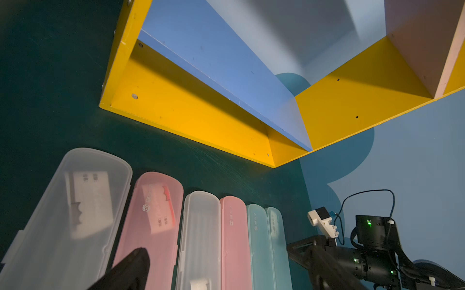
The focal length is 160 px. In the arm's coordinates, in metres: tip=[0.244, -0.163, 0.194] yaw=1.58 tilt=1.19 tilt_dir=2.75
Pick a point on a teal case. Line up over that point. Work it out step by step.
Teal case: pixel (257, 219)
Spot straight below the gripper: (131, 258)
Offset right in the image ≈ 0.259 m
Offset up in the image ≈ 0.082 m
Image right, in the arm's axes = (cos(yaw), sin(yaw)) = (cos(1.58), sin(1.58)) = (-0.009, 1.000)
Image up, in the arm's axes = (-sin(yaw), cos(yaw)) = (-1.000, -0.009)
Move = offset right * image right + offset up * image up = 0.259 * (-0.009, 1.000) + 0.082 * (-1.000, -0.009) = (-0.084, 0.258) m
Goal = tip + move = (0.244, -0.163) + (-0.084, 0.258) = (0.160, 0.095) m
Length of the move = sqrt((-0.084)^2 + 0.258^2) = 0.271 m
Lined up to begin with (within 0.02 m)? 0.271 >= 0.02, so no
